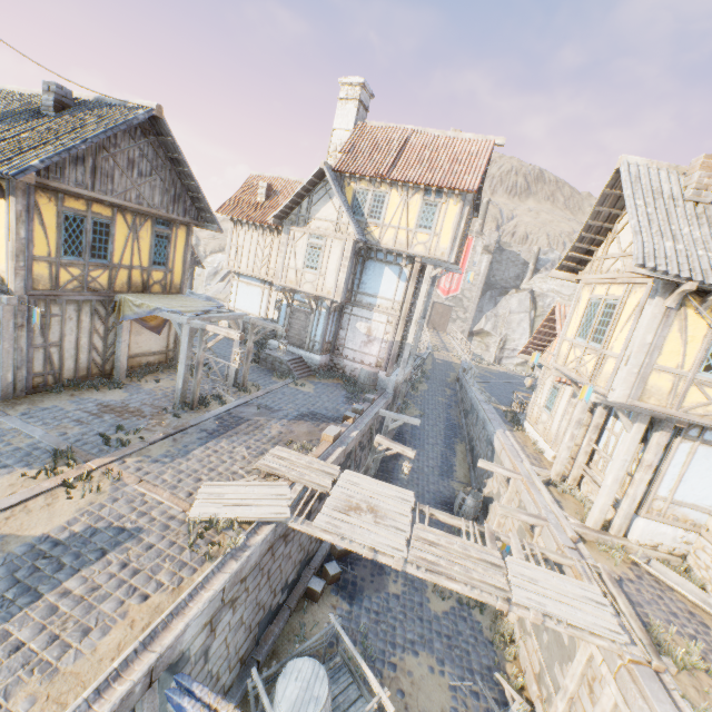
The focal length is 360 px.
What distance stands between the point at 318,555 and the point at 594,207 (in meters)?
13.2

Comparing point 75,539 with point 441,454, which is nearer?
point 75,539

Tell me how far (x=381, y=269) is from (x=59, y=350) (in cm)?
1313

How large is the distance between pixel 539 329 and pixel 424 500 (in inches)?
372

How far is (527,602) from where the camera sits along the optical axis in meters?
6.85

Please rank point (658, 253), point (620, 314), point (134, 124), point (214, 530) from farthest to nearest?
point (134, 124) > point (620, 314) > point (658, 253) > point (214, 530)

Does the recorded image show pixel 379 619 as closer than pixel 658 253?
No

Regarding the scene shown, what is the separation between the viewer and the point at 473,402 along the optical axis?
21188 millimetres

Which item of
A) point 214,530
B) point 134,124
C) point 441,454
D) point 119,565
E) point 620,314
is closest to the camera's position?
point 119,565

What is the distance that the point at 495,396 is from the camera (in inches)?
898

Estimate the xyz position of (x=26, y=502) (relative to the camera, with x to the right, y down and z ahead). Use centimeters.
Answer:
(-628, 279, 678)

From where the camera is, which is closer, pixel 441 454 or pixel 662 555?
pixel 662 555

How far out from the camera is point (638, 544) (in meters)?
9.65

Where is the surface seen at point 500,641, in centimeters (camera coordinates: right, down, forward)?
(402, 795, 992)

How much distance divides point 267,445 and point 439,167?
46.5 feet

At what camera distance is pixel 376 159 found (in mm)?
17031

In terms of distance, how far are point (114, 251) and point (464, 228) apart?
13.8 metres

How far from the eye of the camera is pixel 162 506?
7.46 meters

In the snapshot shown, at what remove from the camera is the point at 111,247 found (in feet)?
37.5

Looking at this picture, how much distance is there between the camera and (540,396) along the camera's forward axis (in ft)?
56.6

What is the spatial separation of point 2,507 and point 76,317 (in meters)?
6.47

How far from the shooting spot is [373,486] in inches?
372

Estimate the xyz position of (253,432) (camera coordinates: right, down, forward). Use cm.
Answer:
(-327, 242, 1132)
